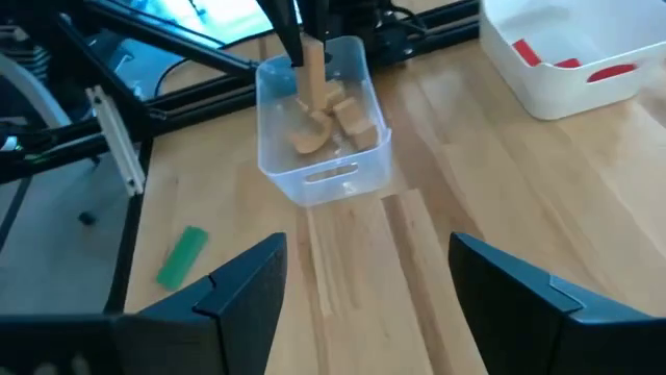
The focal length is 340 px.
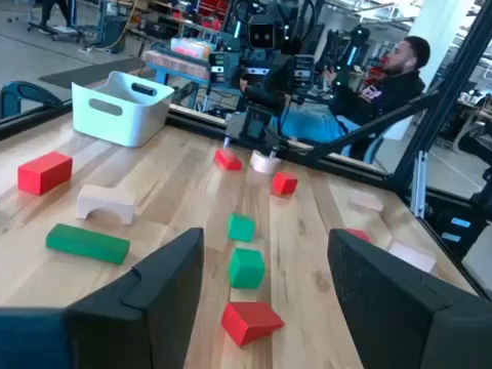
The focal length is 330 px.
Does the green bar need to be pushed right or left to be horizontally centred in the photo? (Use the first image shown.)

Right.

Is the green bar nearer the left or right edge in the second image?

Left.

